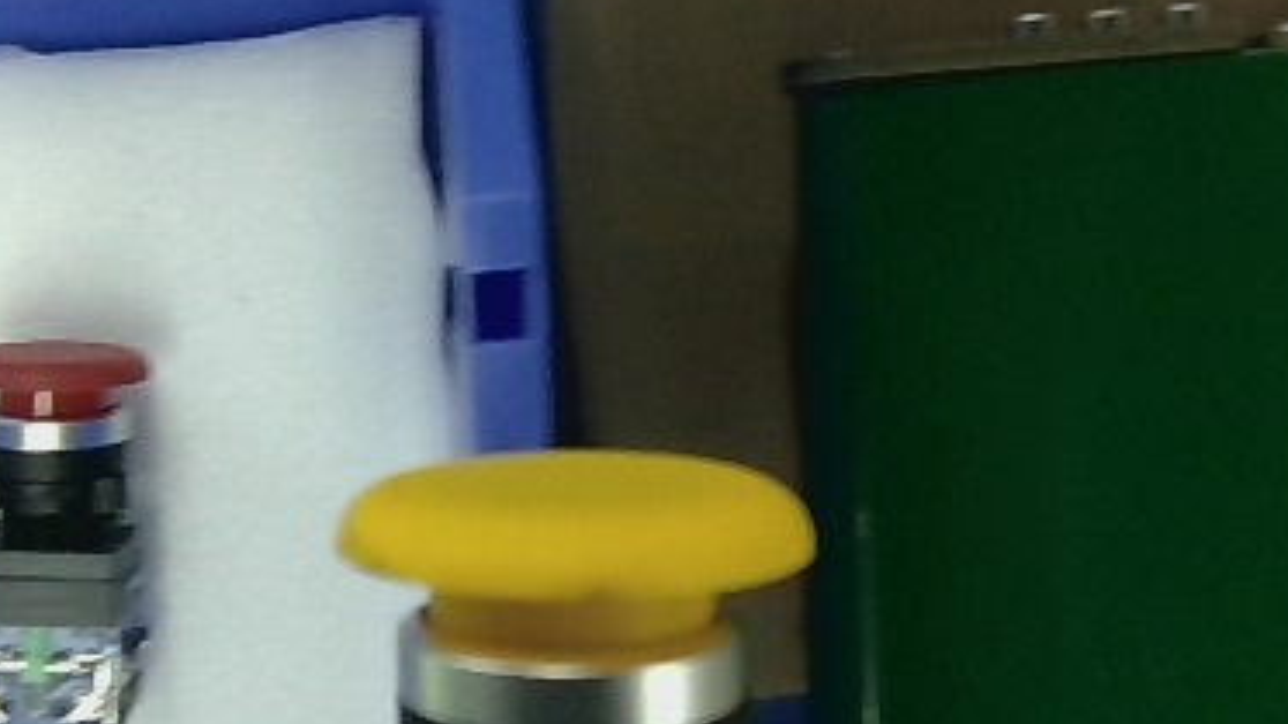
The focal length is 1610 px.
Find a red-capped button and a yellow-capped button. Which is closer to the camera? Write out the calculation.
Red-capped button: pixel (43, 375), depth ≈ 30.5 cm
Yellow-capped button: pixel (548, 555), depth ≈ 12.8 cm
Depths: 12.8 < 30.5
Answer: yellow-capped button
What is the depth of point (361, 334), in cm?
33.7
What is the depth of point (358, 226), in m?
0.334
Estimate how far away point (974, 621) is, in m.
0.308
